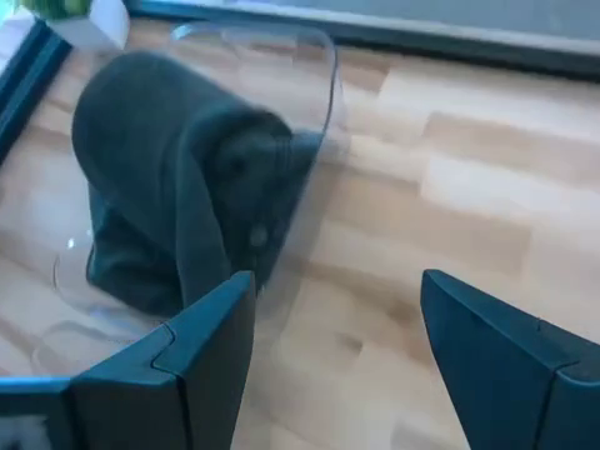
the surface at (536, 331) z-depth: 2.7 in
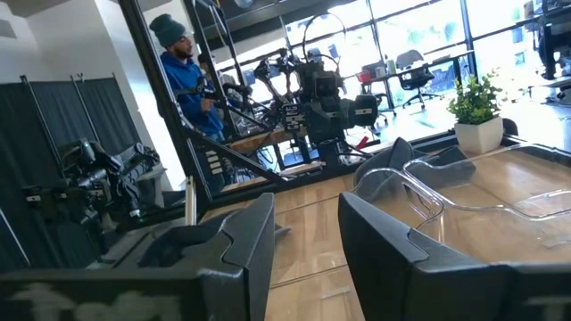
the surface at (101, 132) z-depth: 113.4 in
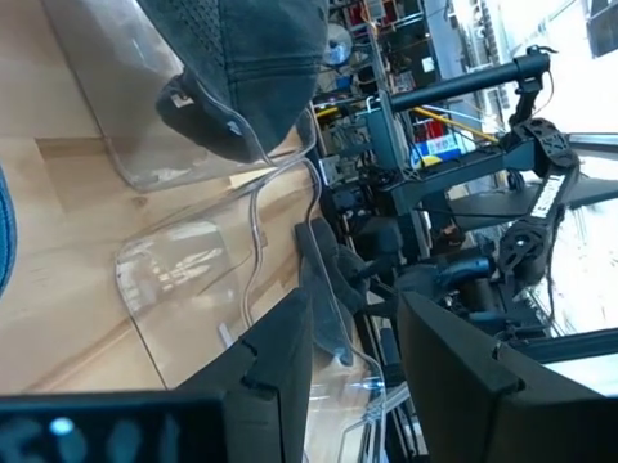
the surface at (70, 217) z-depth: 9.4 in
